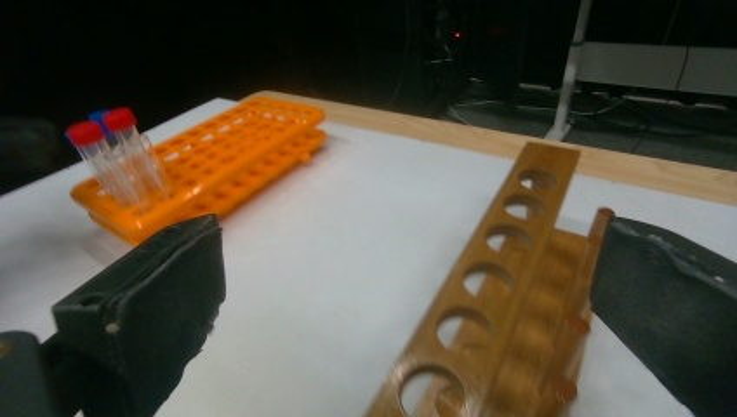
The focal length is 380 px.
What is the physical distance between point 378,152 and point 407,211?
4.69 inches

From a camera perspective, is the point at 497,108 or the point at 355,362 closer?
the point at 355,362

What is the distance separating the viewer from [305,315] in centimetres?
27.0

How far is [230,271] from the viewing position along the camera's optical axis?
313 millimetres

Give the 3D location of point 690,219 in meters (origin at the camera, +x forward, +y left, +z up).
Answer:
(0.305, -0.263, -0.010)

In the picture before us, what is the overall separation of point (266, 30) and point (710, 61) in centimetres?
157.6

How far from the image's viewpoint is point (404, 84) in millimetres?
1590

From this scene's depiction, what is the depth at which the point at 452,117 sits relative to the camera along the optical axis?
189.4 centimetres

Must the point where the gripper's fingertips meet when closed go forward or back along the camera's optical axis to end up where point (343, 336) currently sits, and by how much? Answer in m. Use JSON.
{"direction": "forward", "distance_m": 0.141}

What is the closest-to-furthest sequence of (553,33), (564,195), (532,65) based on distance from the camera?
(564,195) → (553,33) → (532,65)

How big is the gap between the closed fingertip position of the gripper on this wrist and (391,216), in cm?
23.6

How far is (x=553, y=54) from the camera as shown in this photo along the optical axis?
1.874 metres

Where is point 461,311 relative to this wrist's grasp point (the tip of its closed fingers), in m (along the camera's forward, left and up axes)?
(0.048, -0.031, -0.038)

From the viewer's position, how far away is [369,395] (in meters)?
0.220

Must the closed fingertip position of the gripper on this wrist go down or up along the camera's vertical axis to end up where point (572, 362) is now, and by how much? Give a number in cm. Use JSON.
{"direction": "down", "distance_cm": 6.3}

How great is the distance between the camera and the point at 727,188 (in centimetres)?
35.8

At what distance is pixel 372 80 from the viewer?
160.3cm

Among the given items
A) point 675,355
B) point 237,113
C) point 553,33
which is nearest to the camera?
point 675,355

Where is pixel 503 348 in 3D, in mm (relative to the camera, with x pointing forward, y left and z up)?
(144, -52, -54)

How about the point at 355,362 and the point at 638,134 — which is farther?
the point at 638,134

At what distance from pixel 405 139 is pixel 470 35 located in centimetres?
175.9

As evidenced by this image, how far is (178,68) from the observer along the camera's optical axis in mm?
1162

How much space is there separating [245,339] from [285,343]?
29mm

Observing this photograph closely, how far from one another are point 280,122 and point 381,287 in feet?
0.792

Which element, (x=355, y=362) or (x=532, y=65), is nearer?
(x=355, y=362)

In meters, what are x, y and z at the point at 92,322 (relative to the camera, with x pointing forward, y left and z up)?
(0.055, 0.040, -0.017)
